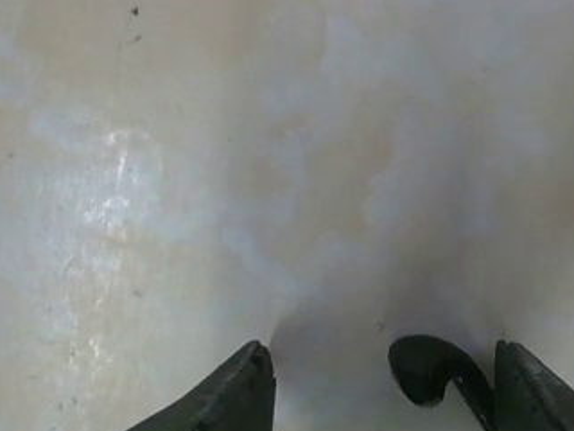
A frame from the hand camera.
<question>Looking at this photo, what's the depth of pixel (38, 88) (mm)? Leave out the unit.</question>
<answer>159</answer>
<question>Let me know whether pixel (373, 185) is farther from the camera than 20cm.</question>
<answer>no</answer>
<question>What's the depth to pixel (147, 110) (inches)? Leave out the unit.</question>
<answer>6</answer>
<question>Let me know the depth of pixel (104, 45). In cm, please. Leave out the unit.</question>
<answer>15</answer>
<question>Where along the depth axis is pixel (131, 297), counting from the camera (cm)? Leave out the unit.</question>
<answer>16</answer>
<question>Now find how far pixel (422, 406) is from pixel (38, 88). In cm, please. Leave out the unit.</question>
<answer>11</answer>
